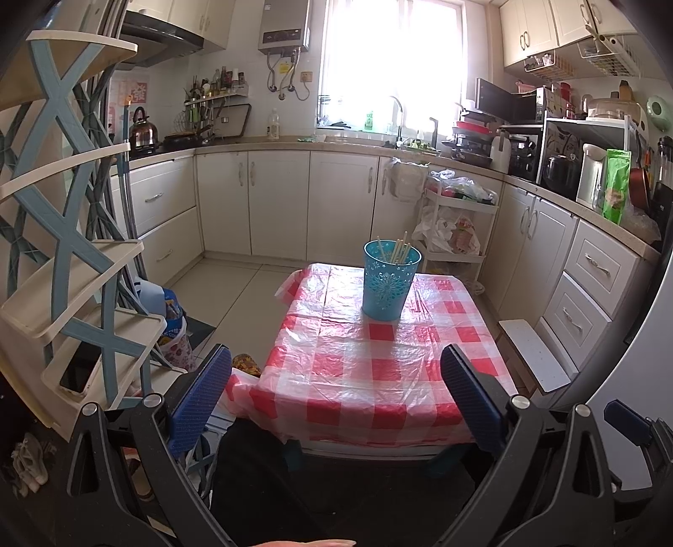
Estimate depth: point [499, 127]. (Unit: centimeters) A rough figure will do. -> 128 cm
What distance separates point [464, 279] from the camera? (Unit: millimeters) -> 1332 mm
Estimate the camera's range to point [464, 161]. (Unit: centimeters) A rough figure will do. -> 124 cm
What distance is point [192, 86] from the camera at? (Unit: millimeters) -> 1391 mm
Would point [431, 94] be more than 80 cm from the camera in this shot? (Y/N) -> Y
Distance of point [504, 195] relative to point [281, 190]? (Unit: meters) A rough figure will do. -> 1.30 m
